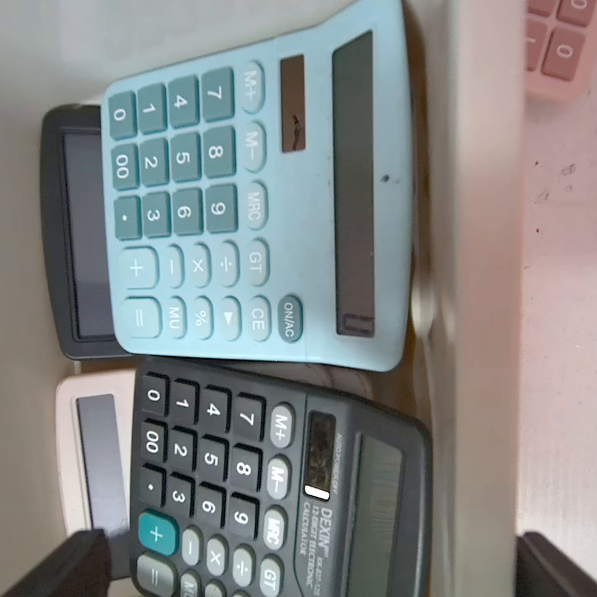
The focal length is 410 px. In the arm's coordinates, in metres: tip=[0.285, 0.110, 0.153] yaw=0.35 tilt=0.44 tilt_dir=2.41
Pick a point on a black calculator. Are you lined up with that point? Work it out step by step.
Black calculator: pixel (254, 501)
Spot straight below the gripper: (352, 452)
Gap right in the image ≈ -0.044 m
Gap up in the image ≈ -0.028 m
Image right, in the arm's axes = (cos(yaw), sin(yaw)) = (cos(0.35), sin(0.35)) = (0.939, 0.343)
Image up, in the arm's axes = (-sin(yaw), cos(yaw)) = (-0.343, 0.939)
Move = gap right · image right + gap up · image up = -0.044 · (0.939, 0.343) + (-0.028) · (-0.343, 0.939) = (-0.032, -0.041) m
New position = tip + move = (0.285, 0.110) + (-0.032, -0.041) = (0.253, 0.069) m
Distance to move = √((-0.032)² + (-0.041)²) = 0.052 m
Lined up (within 0.02 m)? 0.052 ≥ 0.02, so no
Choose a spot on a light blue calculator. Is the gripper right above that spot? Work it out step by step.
Light blue calculator: pixel (254, 200)
Spot straight below the gripper: (352, 452)
Gap right in the image ≈ -0.041 m
Gap up in the image ≈ 0.091 m
Image right, in the arm's axes = (cos(yaw), sin(yaw)) = (cos(0.35), sin(0.35)) = (0.939, 0.343)
Image up, in the arm's axes = (-sin(yaw), cos(yaw)) = (-0.343, 0.939)
Move = gap right · image right + gap up · image up = -0.041 · (0.939, 0.343) + 0.091 · (-0.343, 0.939) = (-0.070, 0.071) m
New position = tip + move = (0.285, 0.110) + (-0.070, 0.071) = (0.215, 0.181) m
Distance to move = √((-0.070)² + 0.071²) = 0.100 m
Lined up (within 0.02 m)? 0.100 ≥ 0.02, so no
